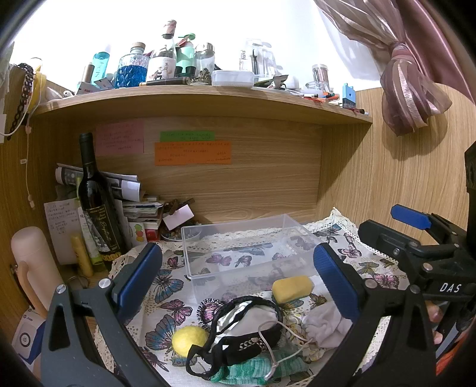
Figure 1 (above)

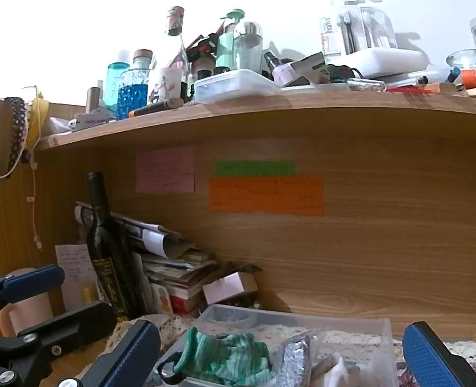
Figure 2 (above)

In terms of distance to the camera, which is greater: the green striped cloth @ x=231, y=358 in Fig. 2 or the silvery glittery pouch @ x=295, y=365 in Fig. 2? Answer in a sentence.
From the camera's viewpoint, the farther of the green striped cloth @ x=231, y=358 in Fig. 2 and the silvery glittery pouch @ x=295, y=365 in Fig. 2 is the green striped cloth.
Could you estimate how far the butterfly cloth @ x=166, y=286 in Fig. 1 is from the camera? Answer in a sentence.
The distance between the lens and the butterfly cloth @ x=166, y=286 in Fig. 1 is 28.5 cm.
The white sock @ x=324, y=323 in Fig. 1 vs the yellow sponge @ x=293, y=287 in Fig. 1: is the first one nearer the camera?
Yes.
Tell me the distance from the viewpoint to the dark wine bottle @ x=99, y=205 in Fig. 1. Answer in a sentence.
The z-distance from the camera to the dark wine bottle @ x=99, y=205 in Fig. 1 is 25.2 cm.
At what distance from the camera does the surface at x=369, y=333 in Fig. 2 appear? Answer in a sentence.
The camera's distance to the surface at x=369, y=333 in Fig. 2 comes out to 31.9 cm.
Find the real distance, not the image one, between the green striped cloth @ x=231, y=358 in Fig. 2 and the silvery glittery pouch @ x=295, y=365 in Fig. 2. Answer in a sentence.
From the green striped cloth @ x=231, y=358 in Fig. 2 to the silvery glittery pouch @ x=295, y=365 in Fig. 2 it is 8.0 cm.
